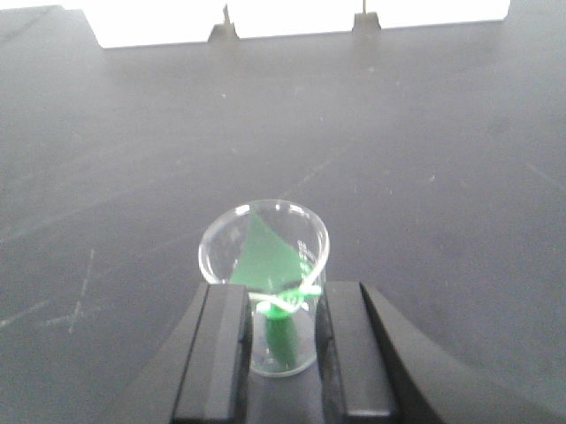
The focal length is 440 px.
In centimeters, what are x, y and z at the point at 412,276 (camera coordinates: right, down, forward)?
(6.3, 3.9, 22.2)

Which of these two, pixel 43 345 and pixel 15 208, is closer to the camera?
pixel 43 345

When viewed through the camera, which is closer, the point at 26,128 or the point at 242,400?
the point at 242,400

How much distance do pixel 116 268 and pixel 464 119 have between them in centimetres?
25.9

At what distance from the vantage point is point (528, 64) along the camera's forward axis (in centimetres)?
38.2

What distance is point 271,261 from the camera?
0.683 ft

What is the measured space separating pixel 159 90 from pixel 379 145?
0.733ft

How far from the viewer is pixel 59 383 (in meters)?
0.197

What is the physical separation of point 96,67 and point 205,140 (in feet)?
0.710

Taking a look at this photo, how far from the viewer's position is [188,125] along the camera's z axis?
1.189ft

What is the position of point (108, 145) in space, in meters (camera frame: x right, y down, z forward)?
(-0.141, -0.042, 0.350)

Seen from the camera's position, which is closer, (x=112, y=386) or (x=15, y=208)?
(x=112, y=386)

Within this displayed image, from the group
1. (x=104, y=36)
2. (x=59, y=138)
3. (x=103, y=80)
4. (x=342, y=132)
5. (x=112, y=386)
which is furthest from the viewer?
(x=104, y=36)

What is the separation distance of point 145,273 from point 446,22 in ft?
1.321

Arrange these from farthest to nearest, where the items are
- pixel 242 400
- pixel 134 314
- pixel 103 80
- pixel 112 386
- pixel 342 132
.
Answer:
pixel 103 80 > pixel 342 132 > pixel 134 314 > pixel 112 386 > pixel 242 400

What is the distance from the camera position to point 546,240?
0.232 metres

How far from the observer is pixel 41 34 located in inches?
22.99

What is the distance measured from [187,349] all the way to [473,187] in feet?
0.751

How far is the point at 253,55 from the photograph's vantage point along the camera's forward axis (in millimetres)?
460

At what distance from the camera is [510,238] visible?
0.771ft

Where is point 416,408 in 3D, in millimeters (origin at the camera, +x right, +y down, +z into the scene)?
(20, 32, 69)

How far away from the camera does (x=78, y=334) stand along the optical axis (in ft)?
0.710

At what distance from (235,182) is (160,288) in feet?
0.303
